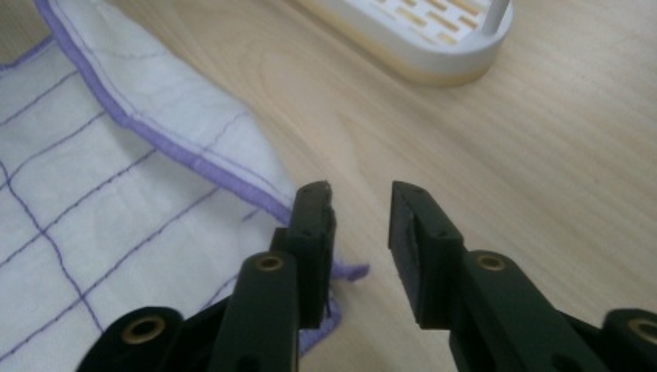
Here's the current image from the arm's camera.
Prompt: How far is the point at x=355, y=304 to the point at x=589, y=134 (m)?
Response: About 0.146 m apart.

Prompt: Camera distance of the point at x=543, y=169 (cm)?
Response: Around 16.4 cm.

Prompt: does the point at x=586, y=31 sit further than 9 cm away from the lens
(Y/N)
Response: Y

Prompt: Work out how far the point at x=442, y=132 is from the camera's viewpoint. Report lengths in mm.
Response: It's roughly 177 mm from the lens.

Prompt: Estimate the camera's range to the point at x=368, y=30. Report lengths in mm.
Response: The camera is 190 mm from the point at x=368, y=30.

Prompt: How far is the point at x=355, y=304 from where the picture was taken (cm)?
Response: It's 14.5 cm away.

